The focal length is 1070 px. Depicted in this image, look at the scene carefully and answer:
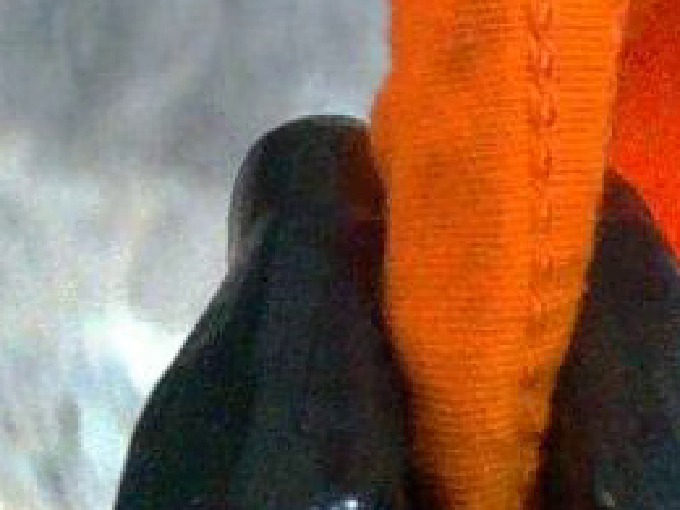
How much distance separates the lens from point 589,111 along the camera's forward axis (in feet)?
0.20

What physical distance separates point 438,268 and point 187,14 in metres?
0.97

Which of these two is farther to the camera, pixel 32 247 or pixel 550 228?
pixel 32 247

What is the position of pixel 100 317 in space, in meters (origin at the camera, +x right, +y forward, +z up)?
(-0.207, 0.933, -0.053)

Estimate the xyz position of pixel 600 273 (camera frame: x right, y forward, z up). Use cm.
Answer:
(1.7, 6.8, -0.1)

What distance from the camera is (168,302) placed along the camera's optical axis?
91.7 centimetres

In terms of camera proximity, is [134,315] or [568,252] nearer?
[568,252]

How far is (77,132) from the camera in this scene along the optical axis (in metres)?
0.99

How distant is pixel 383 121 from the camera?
7.0 centimetres

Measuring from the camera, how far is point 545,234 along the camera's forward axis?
61 millimetres

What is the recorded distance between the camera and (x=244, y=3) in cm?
98.2

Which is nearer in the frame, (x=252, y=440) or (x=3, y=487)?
(x=252, y=440)

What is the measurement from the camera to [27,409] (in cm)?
92.8

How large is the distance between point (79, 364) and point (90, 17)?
1.135 ft

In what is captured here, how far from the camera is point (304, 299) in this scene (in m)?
0.06

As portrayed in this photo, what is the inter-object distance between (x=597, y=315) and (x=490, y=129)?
0.01 m

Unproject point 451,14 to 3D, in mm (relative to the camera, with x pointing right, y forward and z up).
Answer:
(7, 62, 15)

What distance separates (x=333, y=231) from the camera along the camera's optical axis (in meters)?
0.07

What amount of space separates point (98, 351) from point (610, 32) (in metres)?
0.90
